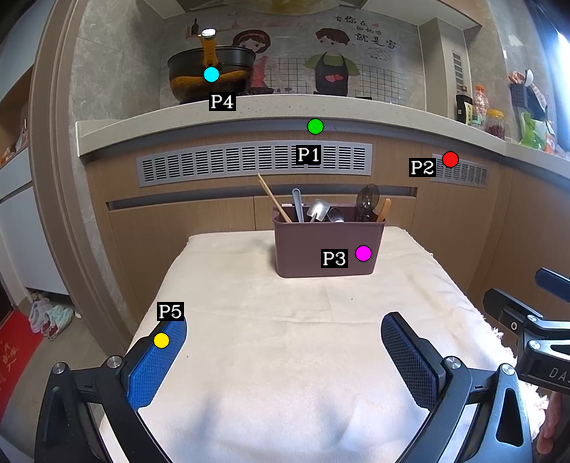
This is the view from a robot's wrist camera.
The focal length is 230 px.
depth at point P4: 0.532 m
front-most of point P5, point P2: Point P5
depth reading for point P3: 0.367 m
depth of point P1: 0.475 m
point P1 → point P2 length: 0.400 m
